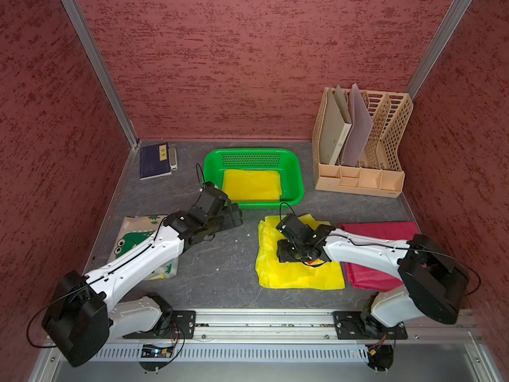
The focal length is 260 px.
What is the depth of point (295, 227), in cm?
69.6
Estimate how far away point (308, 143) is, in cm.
123.3
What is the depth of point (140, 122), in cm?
118.3
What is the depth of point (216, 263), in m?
0.870
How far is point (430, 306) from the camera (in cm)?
45.0
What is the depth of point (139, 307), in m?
0.587
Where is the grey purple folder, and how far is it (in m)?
(363, 120), 0.951 m
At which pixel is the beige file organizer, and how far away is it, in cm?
(358, 141), 102.2 cm
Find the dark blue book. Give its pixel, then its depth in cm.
(154, 162), 113.5 cm
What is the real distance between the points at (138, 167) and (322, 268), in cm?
83.7
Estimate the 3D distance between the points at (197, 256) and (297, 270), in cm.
33.7
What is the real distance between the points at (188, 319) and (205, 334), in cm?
6.5
